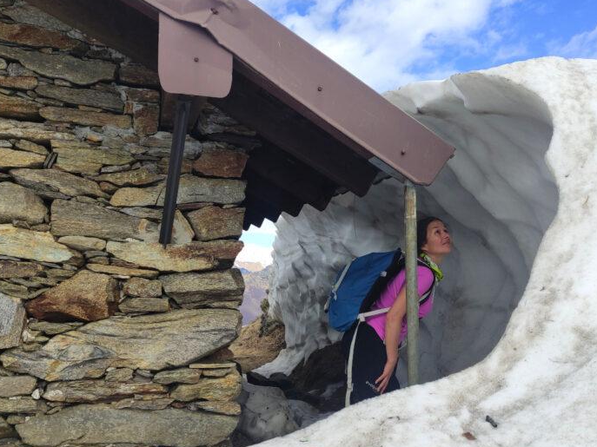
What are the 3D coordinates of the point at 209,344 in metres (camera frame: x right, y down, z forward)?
(-0.51, 0.70, 3.28)

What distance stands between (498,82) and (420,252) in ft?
3.85

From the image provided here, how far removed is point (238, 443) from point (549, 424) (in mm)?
2517

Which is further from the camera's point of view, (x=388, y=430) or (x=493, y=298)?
(x=493, y=298)

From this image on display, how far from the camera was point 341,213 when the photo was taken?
5.75m

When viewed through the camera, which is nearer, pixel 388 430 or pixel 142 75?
pixel 388 430

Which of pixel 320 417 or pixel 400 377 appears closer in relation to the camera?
pixel 320 417

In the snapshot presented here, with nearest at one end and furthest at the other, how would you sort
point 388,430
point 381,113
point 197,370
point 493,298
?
point 388,430 < point 381,113 < point 197,370 < point 493,298

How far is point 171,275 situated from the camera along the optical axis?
3.28 metres

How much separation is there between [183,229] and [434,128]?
189cm

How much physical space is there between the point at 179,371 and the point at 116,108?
1534mm

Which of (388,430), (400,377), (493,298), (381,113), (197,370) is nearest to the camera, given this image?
(388,430)

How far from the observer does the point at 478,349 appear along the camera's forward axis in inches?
165

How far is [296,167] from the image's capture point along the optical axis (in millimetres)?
3989

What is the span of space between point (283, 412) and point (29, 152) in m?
2.43

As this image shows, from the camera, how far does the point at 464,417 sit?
2086 millimetres

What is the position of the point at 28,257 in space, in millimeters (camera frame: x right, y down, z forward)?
(-1436, 182, 3114)

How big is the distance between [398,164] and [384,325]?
1.23m

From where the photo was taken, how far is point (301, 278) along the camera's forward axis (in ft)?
22.8

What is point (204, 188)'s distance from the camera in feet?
11.0

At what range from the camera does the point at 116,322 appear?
320 centimetres

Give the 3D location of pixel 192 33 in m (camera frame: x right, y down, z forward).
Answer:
(-0.46, -0.82, 2.49)

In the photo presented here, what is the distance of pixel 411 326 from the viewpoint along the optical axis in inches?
115
